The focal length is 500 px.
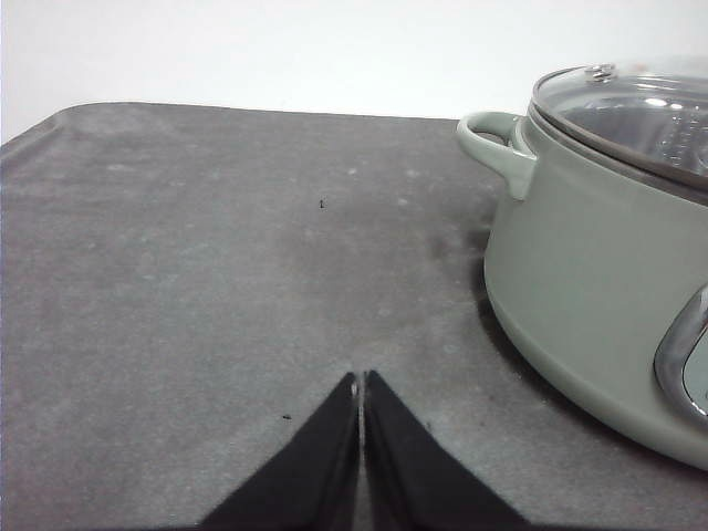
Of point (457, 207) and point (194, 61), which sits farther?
point (194, 61)

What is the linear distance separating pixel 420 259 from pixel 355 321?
95 millimetres

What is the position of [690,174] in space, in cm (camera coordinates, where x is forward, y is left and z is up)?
(18.5, -11.8, 3.3)

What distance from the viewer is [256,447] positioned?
0.805 feet

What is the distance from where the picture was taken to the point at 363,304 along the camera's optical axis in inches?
13.65

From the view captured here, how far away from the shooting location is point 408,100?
71.8 centimetres

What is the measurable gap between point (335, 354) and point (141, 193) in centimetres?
28.3

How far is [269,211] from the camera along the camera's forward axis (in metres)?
0.456

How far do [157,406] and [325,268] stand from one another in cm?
15.9

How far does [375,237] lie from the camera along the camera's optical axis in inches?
16.78

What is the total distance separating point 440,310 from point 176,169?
0.332 metres

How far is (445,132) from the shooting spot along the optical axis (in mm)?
682

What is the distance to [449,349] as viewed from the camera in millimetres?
313

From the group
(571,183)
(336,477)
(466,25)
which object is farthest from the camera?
(466,25)

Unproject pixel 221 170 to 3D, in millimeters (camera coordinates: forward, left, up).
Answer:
(527, 153, 98)

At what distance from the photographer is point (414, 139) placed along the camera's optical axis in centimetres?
64.8

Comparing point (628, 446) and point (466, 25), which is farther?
point (466, 25)

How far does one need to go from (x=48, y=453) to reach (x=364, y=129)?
0.529 meters

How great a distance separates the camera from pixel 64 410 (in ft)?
0.846

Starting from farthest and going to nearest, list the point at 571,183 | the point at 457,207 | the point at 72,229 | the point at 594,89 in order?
the point at 457,207 > the point at 72,229 > the point at 594,89 > the point at 571,183

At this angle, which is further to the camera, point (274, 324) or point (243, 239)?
point (243, 239)

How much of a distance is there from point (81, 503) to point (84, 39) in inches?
25.30

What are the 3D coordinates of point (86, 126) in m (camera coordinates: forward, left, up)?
(0.618, 0.344, 0.169)
